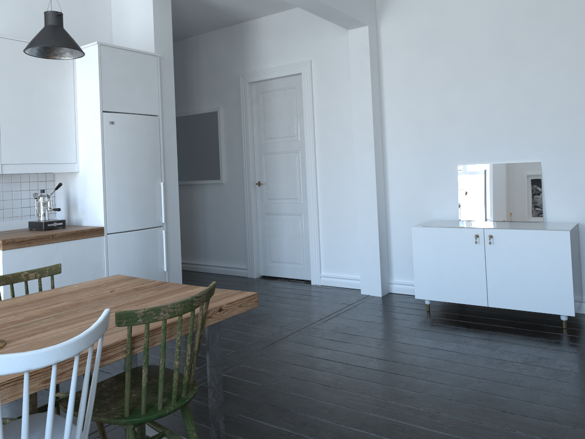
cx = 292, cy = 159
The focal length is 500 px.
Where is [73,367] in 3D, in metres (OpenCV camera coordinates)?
(-0.62, 0.59, 1.41)

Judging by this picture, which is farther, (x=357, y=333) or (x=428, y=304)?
(x=428, y=304)

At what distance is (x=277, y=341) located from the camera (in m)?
3.72

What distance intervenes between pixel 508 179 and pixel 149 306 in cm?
338

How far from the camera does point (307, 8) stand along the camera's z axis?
4.40 m

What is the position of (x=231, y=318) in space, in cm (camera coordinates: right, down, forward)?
(-54, 138, 439)

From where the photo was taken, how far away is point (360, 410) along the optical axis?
102 inches

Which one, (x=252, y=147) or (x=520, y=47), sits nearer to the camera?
(x=520, y=47)

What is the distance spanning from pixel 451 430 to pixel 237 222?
413 centimetres

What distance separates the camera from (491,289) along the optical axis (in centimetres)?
394

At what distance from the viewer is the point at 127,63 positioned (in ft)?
14.1

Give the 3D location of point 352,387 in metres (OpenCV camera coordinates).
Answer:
(0.34, 1.30, 2.88)

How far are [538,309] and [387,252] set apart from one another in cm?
157

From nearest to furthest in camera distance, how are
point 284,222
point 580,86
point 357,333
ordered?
1. point 357,333
2. point 580,86
3. point 284,222

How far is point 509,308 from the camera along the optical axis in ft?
12.7

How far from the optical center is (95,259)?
3.96 m

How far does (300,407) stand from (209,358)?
77 cm

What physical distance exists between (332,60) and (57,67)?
2699 millimetres

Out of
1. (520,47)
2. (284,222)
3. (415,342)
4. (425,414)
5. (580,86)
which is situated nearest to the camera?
(425,414)

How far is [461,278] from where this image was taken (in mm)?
4076

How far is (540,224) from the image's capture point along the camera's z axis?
6.64m

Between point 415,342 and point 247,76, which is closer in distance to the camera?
point 415,342

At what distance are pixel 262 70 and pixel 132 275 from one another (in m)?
2.84
